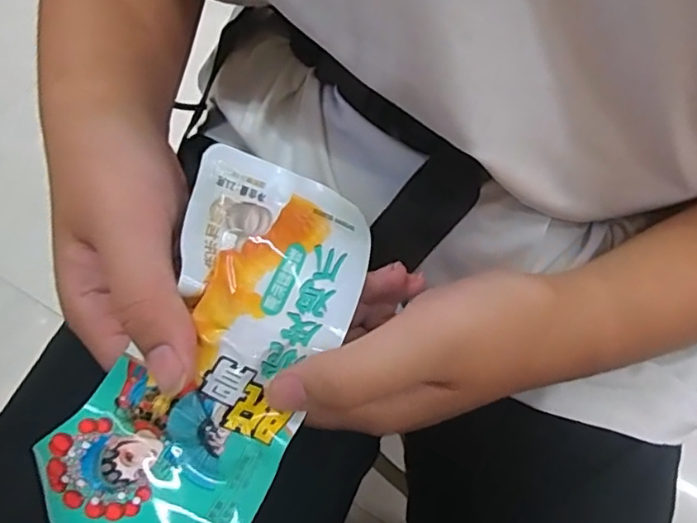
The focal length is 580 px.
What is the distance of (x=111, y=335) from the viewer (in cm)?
23.4

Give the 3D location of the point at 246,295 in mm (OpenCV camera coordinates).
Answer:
(-39, 14, 233)

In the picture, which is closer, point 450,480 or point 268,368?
point 268,368

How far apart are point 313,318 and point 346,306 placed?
0.014 meters

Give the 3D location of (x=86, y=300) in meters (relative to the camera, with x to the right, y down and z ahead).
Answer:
(-0.100, 0.016, 0.235)

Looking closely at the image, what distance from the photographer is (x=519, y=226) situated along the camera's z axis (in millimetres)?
276

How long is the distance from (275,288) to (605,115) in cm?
14.8

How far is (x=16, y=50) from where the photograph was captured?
149.5cm

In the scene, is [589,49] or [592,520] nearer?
[589,49]

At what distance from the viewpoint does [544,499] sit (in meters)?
0.406

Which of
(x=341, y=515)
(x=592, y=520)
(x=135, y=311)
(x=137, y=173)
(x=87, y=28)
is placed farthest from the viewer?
(x=592, y=520)

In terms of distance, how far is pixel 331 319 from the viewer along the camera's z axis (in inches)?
9.21

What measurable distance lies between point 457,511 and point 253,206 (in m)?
0.310

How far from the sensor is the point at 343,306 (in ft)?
0.769

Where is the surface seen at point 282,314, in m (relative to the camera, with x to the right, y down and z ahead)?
(-0.025, 0.021, 0.234)

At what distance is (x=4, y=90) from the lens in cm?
147.9

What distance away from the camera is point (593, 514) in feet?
1.255

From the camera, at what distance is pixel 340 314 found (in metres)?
0.234

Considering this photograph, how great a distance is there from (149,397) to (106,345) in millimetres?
28

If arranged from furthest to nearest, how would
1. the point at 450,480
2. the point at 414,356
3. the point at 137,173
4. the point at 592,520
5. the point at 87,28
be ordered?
the point at 450,480 → the point at 592,520 → the point at 87,28 → the point at 137,173 → the point at 414,356

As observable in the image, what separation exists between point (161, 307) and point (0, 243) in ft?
4.736

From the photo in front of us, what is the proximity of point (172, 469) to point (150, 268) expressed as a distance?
7.5 centimetres

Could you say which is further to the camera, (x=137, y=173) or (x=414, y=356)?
(x=137, y=173)
